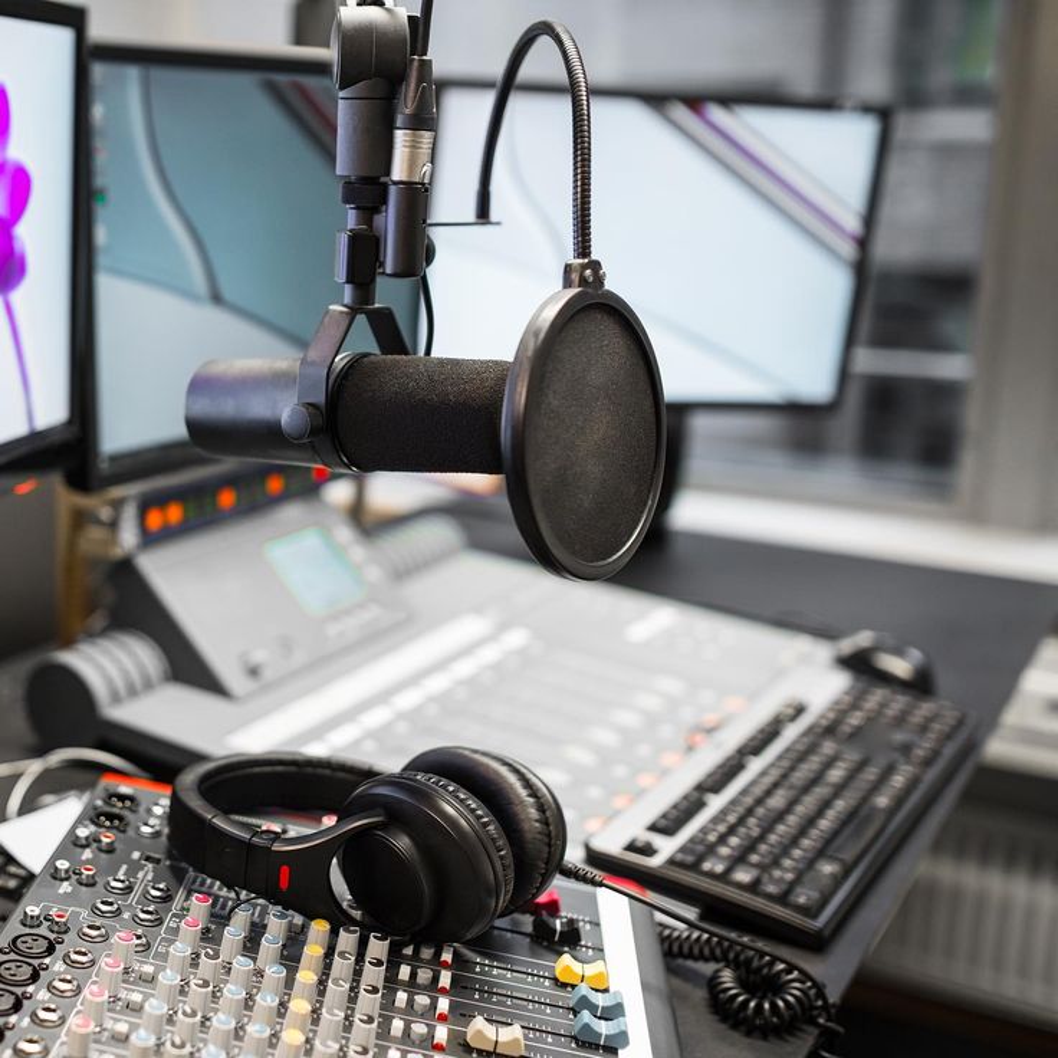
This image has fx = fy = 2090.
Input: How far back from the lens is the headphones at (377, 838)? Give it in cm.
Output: 108.8 centimeters
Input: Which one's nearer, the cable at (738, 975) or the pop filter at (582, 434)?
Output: the pop filter
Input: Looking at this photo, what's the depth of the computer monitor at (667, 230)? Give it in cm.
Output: 190.0 centimeters
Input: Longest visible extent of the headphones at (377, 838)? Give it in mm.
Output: 208 millimeters
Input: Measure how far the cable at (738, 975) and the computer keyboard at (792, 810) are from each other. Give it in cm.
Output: 19.6 centimeters
